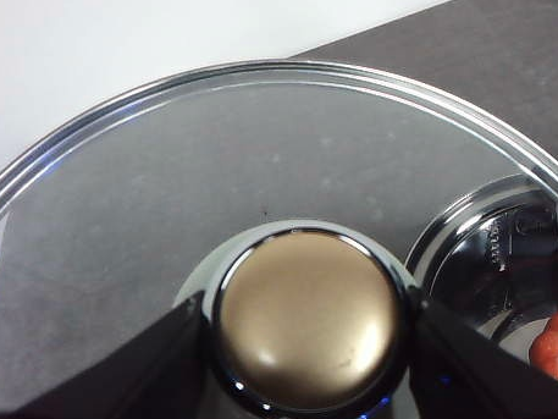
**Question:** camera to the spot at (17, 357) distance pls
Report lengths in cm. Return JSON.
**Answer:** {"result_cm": 59.8}

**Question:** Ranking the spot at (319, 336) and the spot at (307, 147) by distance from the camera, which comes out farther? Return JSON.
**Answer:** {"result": "spot at (307, 147)"}

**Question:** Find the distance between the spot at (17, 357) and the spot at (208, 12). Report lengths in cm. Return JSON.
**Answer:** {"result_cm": 46.5}

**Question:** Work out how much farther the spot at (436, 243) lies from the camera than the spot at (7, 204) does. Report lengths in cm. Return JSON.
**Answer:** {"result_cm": 16.4}

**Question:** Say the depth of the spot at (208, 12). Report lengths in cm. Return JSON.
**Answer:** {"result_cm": 72.4}

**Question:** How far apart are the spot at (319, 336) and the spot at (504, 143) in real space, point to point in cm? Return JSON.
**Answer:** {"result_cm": 11.5}

